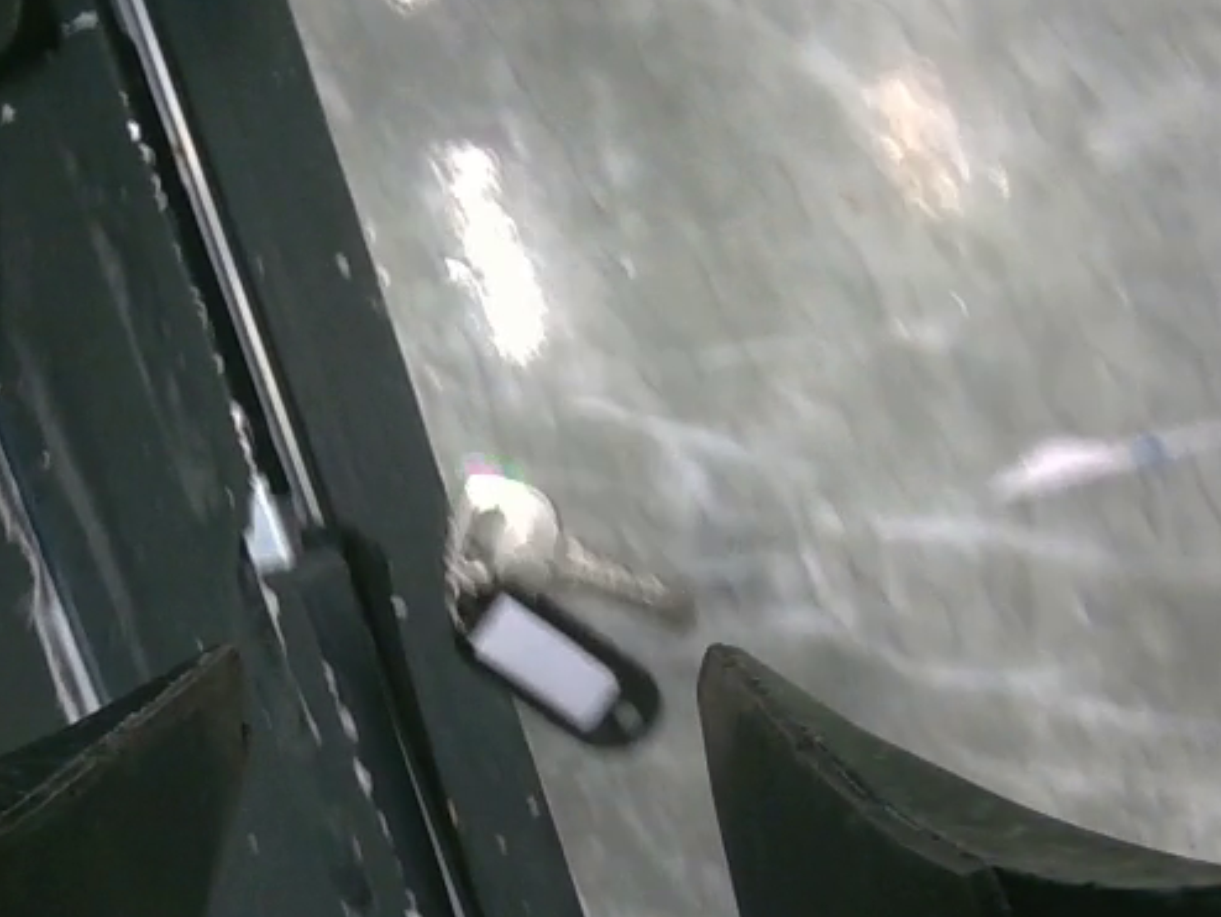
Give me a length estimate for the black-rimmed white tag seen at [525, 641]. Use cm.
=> 4.8 centimeters.
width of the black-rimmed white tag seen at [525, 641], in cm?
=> 2.2 centimeters.
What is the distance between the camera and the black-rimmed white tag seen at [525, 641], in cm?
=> 20.8 centimeters.
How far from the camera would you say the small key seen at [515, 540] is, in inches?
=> 8.1 inches.
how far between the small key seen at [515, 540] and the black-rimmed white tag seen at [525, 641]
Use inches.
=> 0.9 inches.
